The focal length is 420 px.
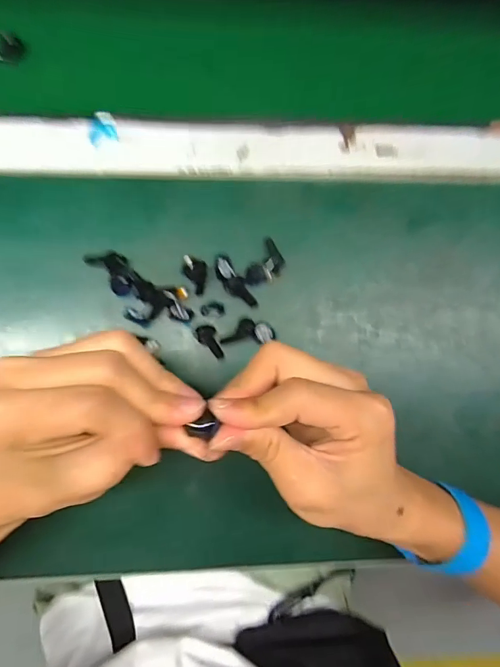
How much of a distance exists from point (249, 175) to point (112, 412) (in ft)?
0.76

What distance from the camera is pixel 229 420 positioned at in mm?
201

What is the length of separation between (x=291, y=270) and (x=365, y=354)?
8.7 cm

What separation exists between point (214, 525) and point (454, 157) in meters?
0.37

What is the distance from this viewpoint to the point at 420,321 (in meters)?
0.33

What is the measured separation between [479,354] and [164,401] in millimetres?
258

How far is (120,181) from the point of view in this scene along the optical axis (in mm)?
324

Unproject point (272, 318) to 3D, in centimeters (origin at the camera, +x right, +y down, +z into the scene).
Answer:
(1.7, -1.1, 32.4)

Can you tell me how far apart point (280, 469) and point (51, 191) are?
0.876ft

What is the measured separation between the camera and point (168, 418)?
0.640ft

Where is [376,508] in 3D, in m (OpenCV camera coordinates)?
(0.067, 0.093, 0.224)

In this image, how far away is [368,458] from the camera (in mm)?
206

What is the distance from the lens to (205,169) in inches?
13.02

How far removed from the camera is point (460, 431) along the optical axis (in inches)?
12.95

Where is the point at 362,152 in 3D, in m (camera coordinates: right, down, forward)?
(0.091, -0.145, 0.339)

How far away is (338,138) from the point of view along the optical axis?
335 millimetres

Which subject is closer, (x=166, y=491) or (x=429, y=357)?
(x=429, y=357)

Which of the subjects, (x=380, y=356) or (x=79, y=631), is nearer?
(x=380, y=356)

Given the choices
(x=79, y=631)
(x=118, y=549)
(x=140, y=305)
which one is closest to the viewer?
(x=140, y=305)

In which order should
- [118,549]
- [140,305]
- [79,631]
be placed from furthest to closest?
[79,631], [118,549], [140,305]

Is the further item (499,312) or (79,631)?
(79,631)

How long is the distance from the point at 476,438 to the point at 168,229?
0.29 metres

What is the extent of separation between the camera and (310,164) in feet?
1.09
